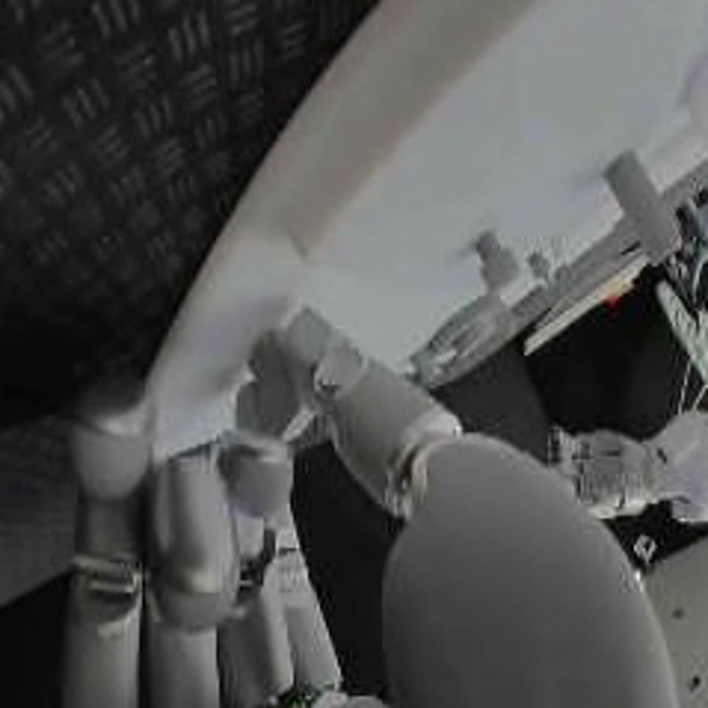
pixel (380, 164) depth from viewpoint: 0.075 meters.
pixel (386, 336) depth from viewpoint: 0.210 meters.
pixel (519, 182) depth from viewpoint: 0.114 meters.
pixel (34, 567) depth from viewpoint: 0.161 meters.
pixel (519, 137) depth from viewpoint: 0.092 meters.
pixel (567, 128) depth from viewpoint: 0.099 meters.
